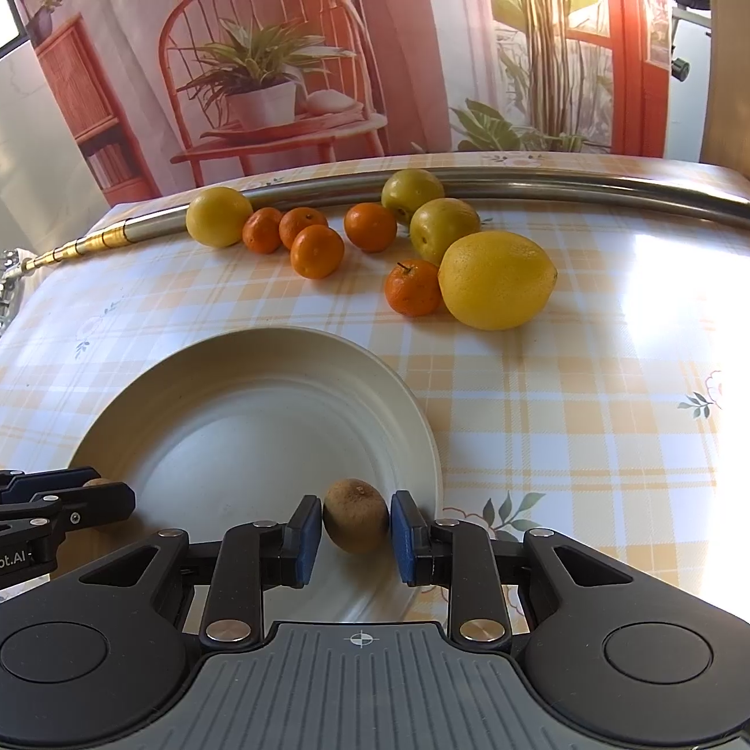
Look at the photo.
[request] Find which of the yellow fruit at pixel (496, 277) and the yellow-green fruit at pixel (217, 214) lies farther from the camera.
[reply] The yellow-green fruit
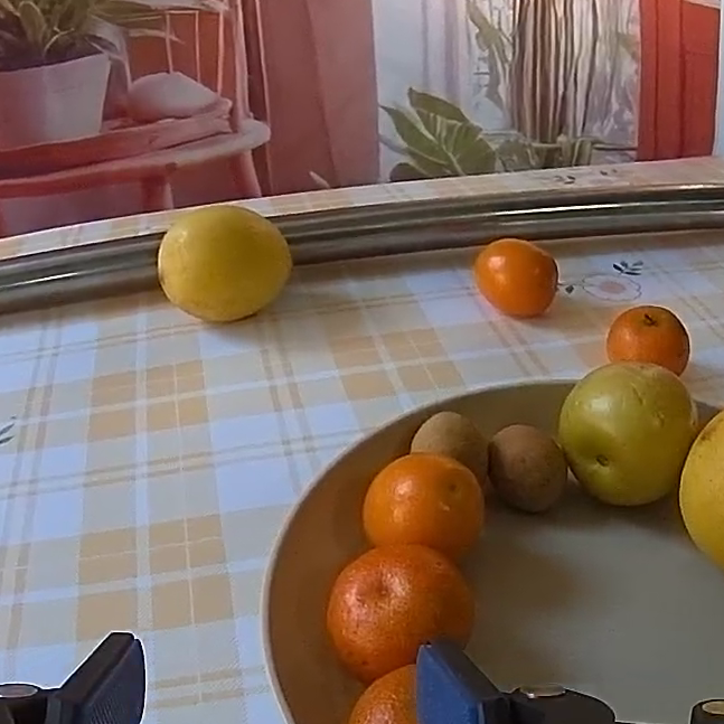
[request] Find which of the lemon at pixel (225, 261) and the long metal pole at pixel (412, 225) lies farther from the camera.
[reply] The long metal pole
